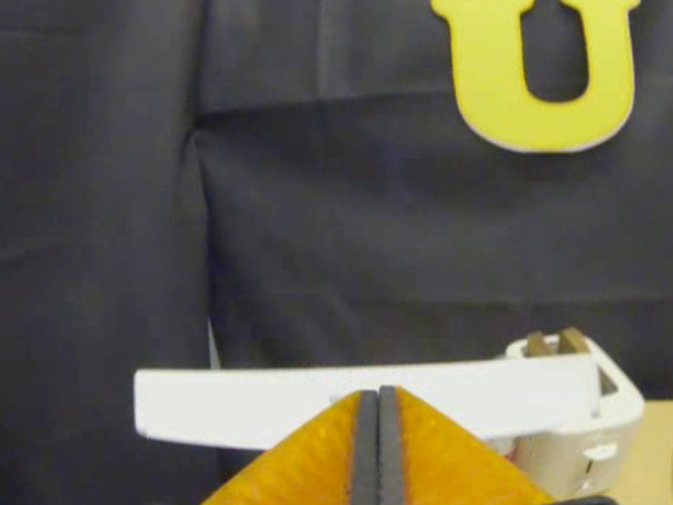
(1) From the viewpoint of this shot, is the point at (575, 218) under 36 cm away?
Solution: No
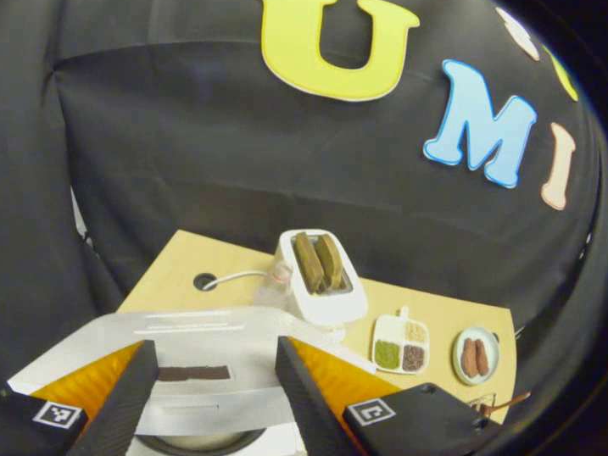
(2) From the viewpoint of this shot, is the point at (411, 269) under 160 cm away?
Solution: Yes
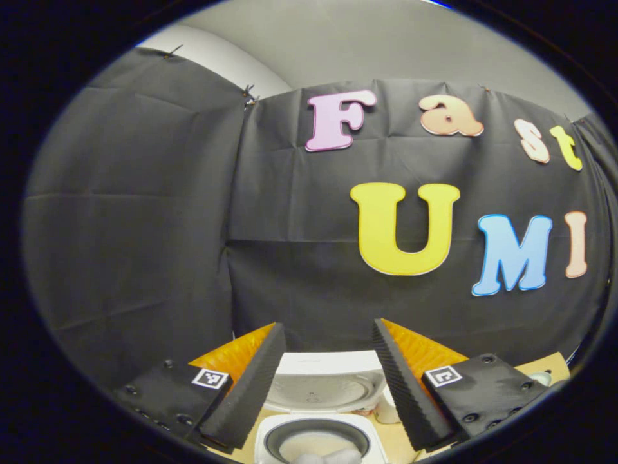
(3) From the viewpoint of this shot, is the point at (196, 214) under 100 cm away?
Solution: Yes
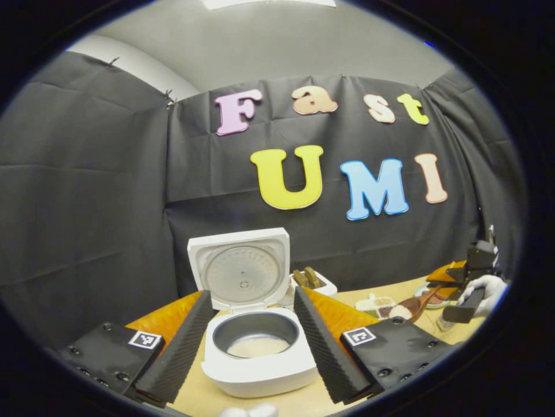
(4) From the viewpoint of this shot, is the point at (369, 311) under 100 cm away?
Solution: Yes
